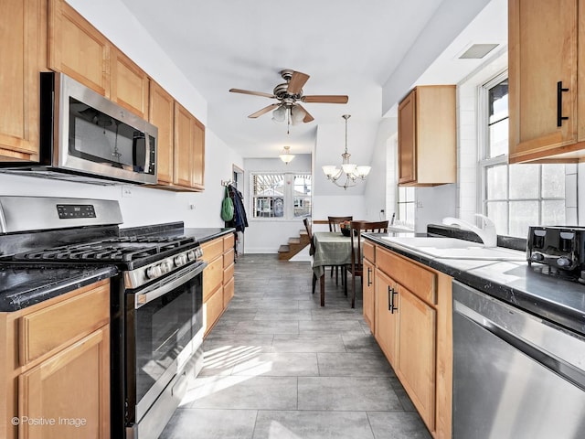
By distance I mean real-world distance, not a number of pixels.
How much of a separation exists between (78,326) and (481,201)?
2.58m

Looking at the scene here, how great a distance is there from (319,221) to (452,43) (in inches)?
180

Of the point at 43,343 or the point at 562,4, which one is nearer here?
the point at 43,343

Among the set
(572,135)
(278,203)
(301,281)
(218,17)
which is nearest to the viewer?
(572,135)

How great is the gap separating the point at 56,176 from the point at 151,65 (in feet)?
4.26

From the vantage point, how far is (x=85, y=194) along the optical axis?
2.01 metres

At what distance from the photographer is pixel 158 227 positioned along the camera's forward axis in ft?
9.65

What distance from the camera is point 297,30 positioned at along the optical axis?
239 centimetres

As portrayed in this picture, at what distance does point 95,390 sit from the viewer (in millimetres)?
1170

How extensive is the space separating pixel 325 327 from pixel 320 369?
763 millimetres

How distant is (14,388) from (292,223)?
22.9ft

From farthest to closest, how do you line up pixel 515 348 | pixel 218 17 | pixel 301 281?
1. pixel 301 281
2. pixel 218 17
3. pixel 515 348

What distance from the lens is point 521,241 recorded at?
67.3 inches

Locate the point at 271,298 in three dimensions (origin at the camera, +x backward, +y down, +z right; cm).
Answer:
(-388, 97, -26)

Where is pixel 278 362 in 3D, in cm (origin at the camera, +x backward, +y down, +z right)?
(-228, 103, -10)

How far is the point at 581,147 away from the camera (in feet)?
3.54

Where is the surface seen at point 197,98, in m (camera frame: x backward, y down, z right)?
(-3.67, -1.40, -1.09)

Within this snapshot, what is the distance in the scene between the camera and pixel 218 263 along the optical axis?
2967 mm

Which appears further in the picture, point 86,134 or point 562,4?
point 86,134

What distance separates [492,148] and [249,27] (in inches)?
78.6

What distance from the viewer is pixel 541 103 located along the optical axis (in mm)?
1203

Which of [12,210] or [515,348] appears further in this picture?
[12,210]

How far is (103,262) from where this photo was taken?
4.25 feet
